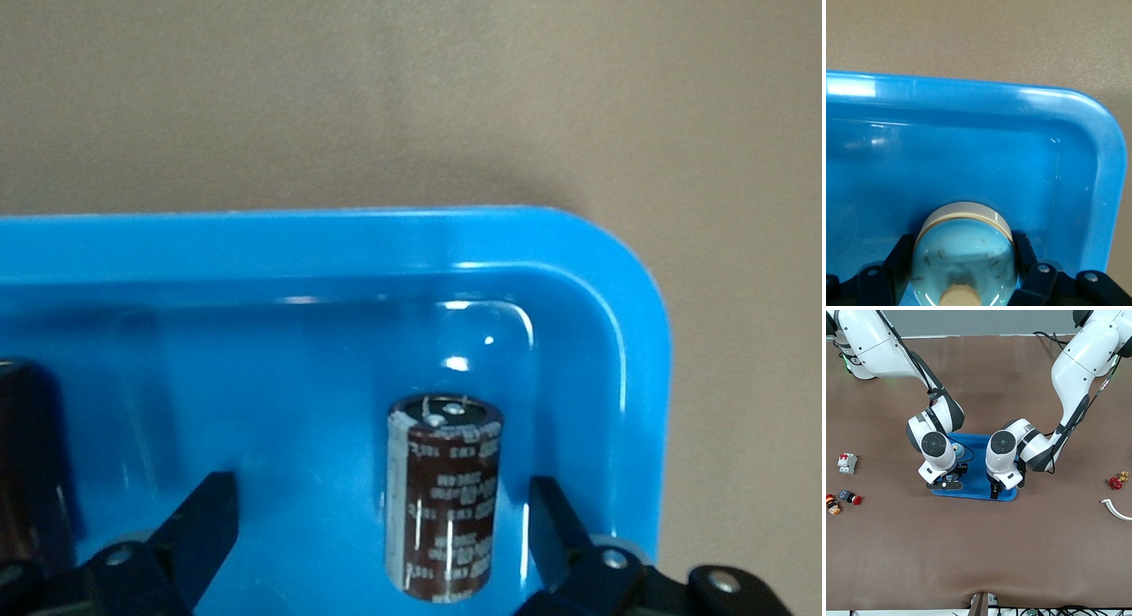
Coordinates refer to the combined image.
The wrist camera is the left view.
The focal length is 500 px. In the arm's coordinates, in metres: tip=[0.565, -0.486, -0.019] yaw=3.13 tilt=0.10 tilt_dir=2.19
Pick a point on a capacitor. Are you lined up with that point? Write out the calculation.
Capacitor: at (446, 498)
Going straight down, the gripper lands at: (383, 501)
Error right in the picture ≈ 0.016 m
Error up in the picture ≈ 0.025 m
Picture right, in the arm's axes = (cos(yaw), sin(yaw)) = (cos(3.13), sin(3.13)) = (-1.000, 0.012)
Picture up, in the arm's axes = (-sin(yaw), cos(yaw)) = (-0.012, -1.000)
Move = error right × picture right + error up × picture up = 0.016 × (-1.000, 0.012) + 0.025 × (-0.012, -1.000) = (-0.016, -0.025) m
Target = tip + move = (0.565, -0.486) + (-0.016, -0.025) = (0.549, -0.511) m
Distance to move = √((-0.016)² + (-0.025)²) = 0.030 m
Lined up (within 0.02 m)? 0.030 ≥ 0.02, so no
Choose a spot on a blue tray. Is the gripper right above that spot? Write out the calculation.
Blue tray: at (616, 334)
Going straight down, the gripper lands at: (383, 501)
Error right in the picture ≈ 0.053 m
Error up in the picture ≈ 0.066 m
Picture right, in the arm's axes = (cos(yaw), sin(yaw)) = (cos(3.13), sin(3.13)) = (-1.000, 0.012)
Picture up, in the arm's axes = (-sin(yaw), cos(yaw)) = (-0.012, -1.000)
Move = error right × picture right + error up × picture up = 0.053 × (-1.000, 0.012) + 0.066 × (-0.012, -1.000) = (-0.054, -0.065) m
Target = tip + move = (0.565, -0.486) + (-0.054, -0.065) = (0.511, -0.551) m
Distance to move = √((-0.054)² + (-0.065)²) = 0.085 m
Lined up (within 0.02 m)? 0.085 ≥ 0.02, so no
